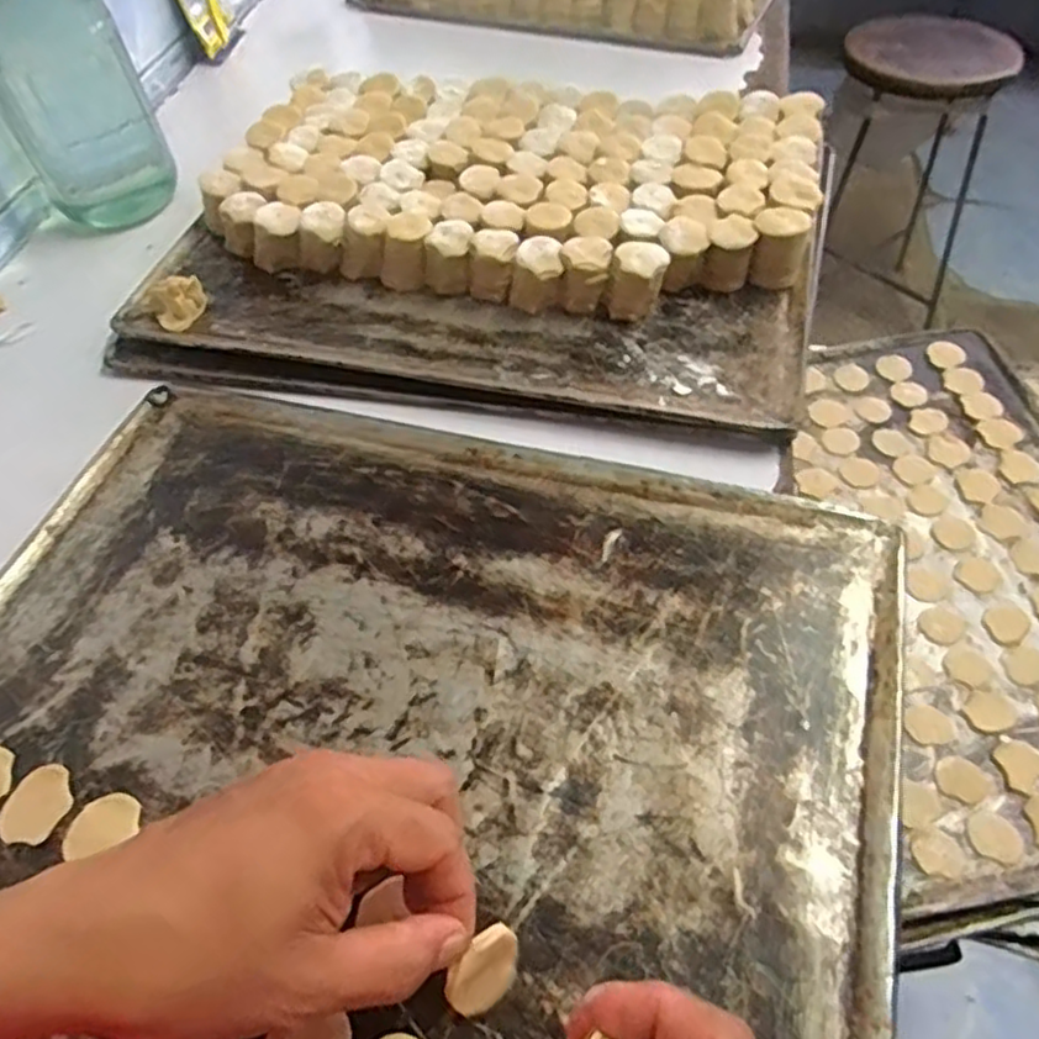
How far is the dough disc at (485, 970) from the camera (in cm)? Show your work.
Opposite edges: (515, 933), (454, 1011)
Real span ~ 3.7 cm
Span in the image = sqrt((515 - 454)**2 + (1011 - 933)**2) = 99 px
Focal length ~ 780 px
Distance from the camera = focal length * real span / span in the image = 780 * 3.7 / 99 = 29.2 cm
